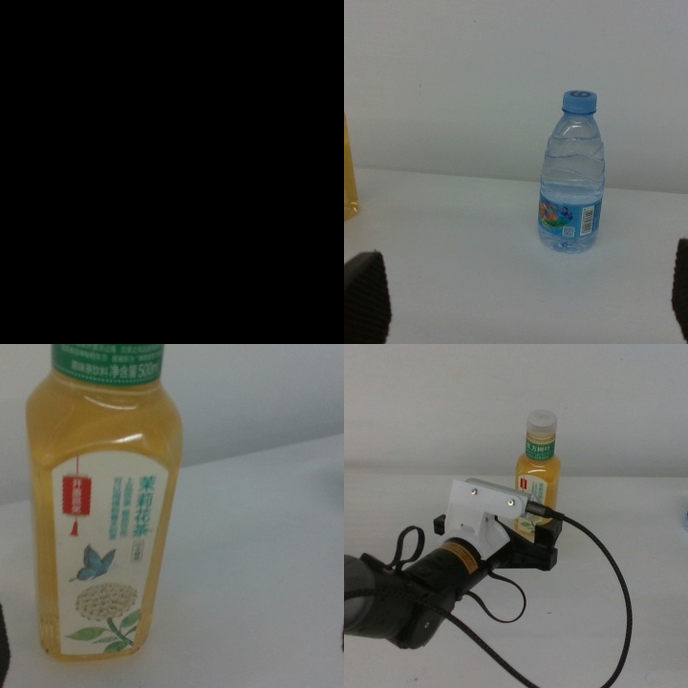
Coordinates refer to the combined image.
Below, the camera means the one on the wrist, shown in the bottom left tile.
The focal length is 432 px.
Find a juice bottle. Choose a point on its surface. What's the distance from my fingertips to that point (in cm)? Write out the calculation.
Where the fingertips would meet: pixel (174, 622), depth ≈ 11.9 cm
Juice bottle: pixel (105, 525), depth ≈ 17.4 cm
Ahead = object depth − fingertip depth = 17.4 − 11.9 = 5.5 cm
Right of the fingertips ≈ -2.6 cm
Down from the fingertips ≈ -2.5 cm
Distance = √(ahead² + right² + down²) = √(5.5² + (-2.6)² + (-2.5)²) = 6.6 cm
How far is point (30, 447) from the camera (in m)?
0.163
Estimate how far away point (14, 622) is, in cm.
26.9
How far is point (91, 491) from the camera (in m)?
0.162
